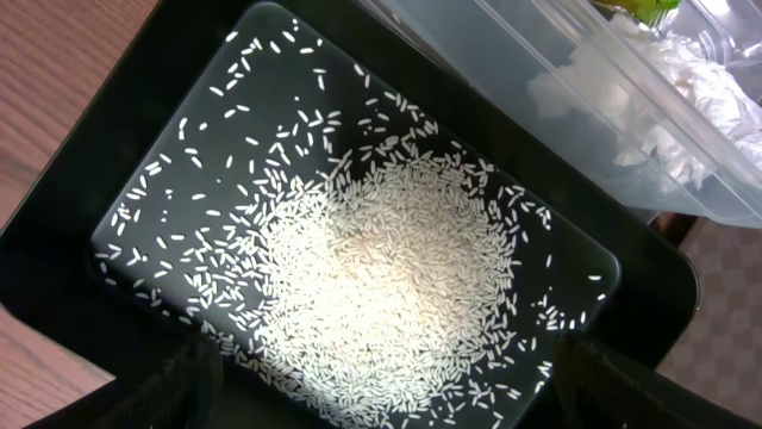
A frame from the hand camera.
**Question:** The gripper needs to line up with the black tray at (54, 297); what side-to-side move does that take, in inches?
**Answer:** 5.8 in to the left

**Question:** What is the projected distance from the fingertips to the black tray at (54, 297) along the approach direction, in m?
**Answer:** 0.067 m

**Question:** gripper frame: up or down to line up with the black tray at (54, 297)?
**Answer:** down

